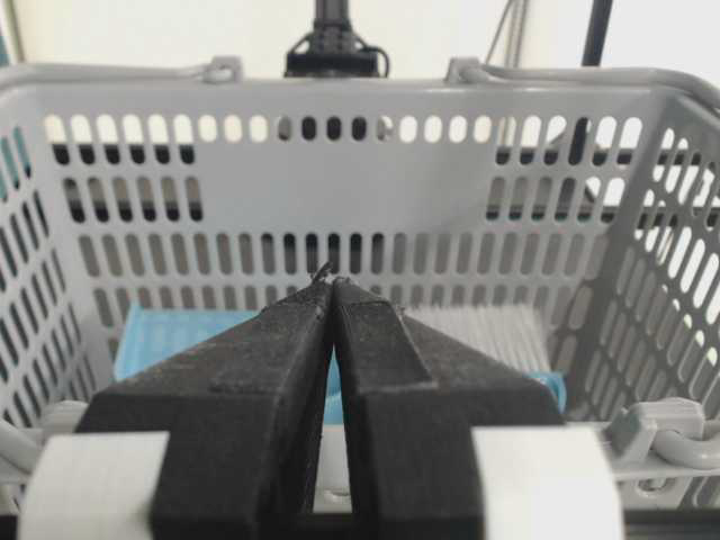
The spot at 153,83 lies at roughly 394 mm from the camera.
